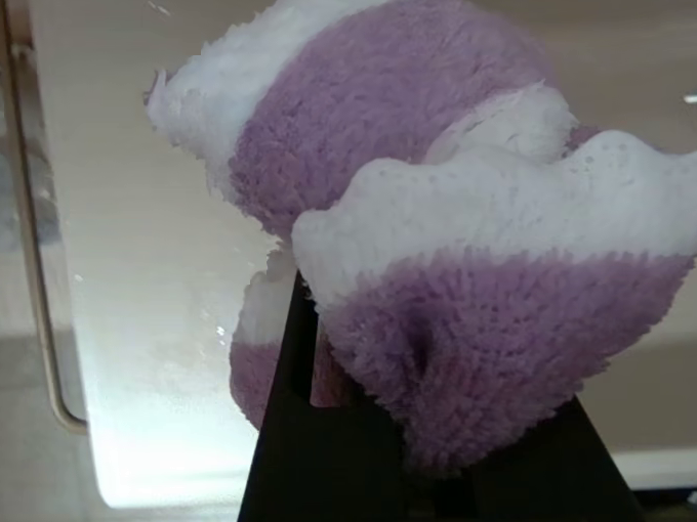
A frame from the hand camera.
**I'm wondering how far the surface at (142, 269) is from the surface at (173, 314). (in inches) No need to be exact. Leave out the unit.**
2

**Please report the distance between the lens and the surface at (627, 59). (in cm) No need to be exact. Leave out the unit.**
50

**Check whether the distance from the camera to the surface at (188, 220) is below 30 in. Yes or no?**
Yes

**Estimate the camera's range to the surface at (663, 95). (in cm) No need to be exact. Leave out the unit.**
50

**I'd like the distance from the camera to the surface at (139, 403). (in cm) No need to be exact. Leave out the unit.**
53

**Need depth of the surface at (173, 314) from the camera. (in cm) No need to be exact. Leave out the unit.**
53

